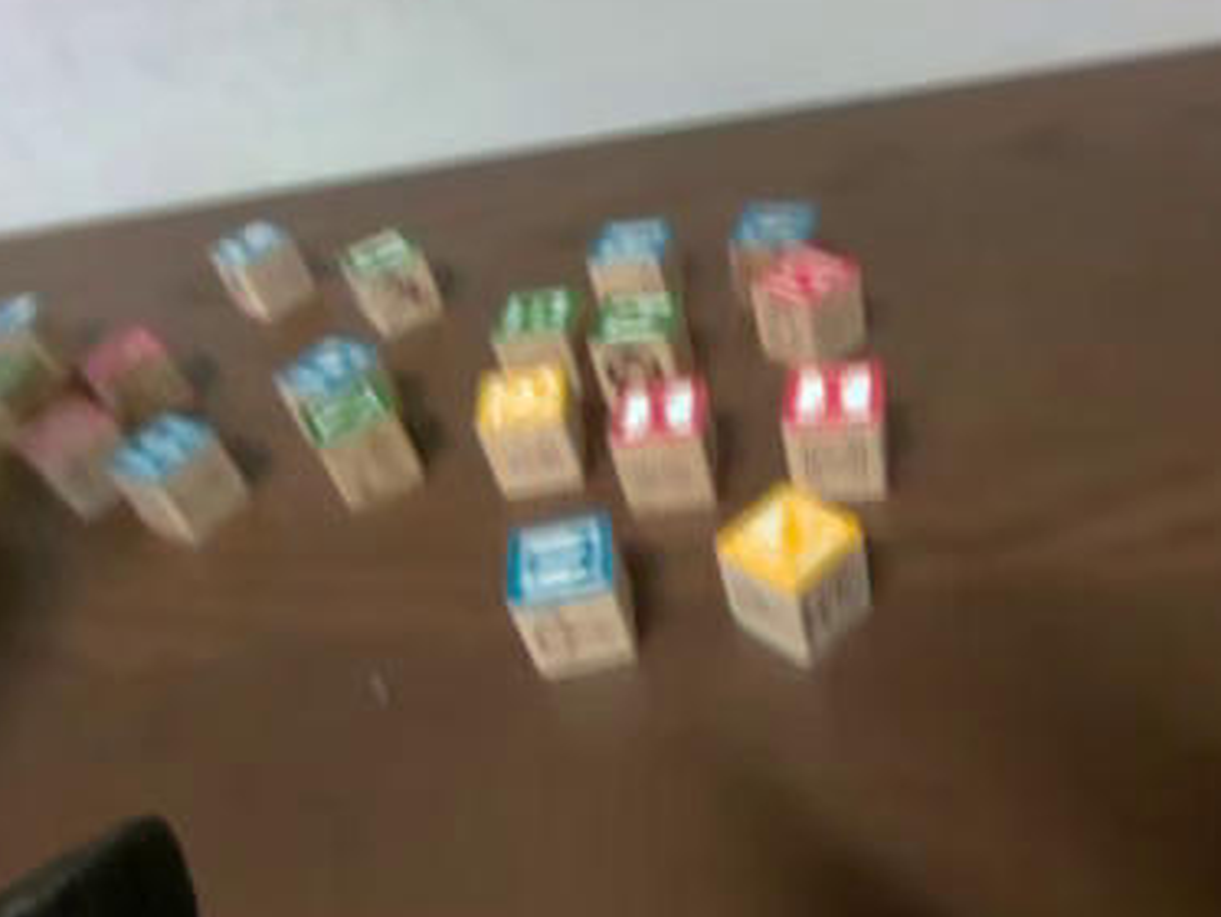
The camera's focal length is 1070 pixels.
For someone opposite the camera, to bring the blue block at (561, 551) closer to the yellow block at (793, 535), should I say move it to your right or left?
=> Left.
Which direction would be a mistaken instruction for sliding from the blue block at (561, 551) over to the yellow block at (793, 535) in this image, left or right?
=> Left.
